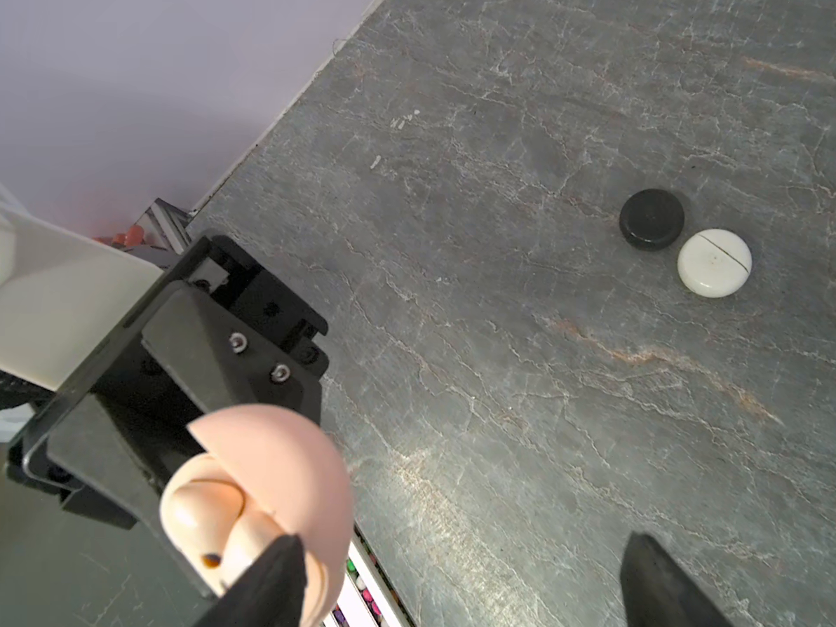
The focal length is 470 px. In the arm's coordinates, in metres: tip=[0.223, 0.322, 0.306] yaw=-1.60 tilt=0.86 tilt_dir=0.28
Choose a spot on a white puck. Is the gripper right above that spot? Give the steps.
White puck: pixel (713, 257)
Where the gripper would land: (591, 503)
Gap right in the picture ≈ 0.105 m
Gap up in the picture ≈ 0.163 m
Picture right, in the arm's axes = (cos(yaw), sin(yaw)) = (cos(-1.60), sin(-1.60)) = (-0.029, -1.000)
Picture up, in the arm's axes = (-sin(yaw), cos(yaw)) = (1.000, -0.029)
Move = gap right × picture right + gap up × picture up = 0.105 × (-0.029, -1.000) + 0.163 × (1.000, -0.029) = (0.160, -0.110) m
Goal = tip + move = (0.223, 0.322) + (0.160, -0.110) = (0.383, 0.212) m
Length of the move = √(0.160² + (-0.110)²) = 0.194 m
Lined up (within 0.02 m)? 0.194 ≥ 0.02, so no
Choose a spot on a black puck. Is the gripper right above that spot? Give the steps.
Black puck: pixel (652, 212)
Where the gripper would land: (591, 503)
Gap right in the picture ≈ 0.067 m
Gap up in the picture ≈ 0.207 m
Picture right, in the arm's axes = (cos(yaw), sin(yaw)) = (cos(-1.60), sin(-1.60)) = (-0.029, -1.000)
Picture up, in the arm's axes = (-sin(yaw), cos(yaw)) = (1.000, -0.029)
Move = gap right × picture right + gap up × picture up = 0.067 × (-0.029, -1.000) + 0.207 × (1.000, -0.029) = (0.205, -0.073) m
Goal = tip + move = (0.223, 0.322) + (0.205, -0.073) = (0.428, 0.249) m
Length of the move = √(0.205² + (-0.073)²) = 0.218 m
Lined up (within 0.02 m)? 0.218 ≥ 0.02, so no
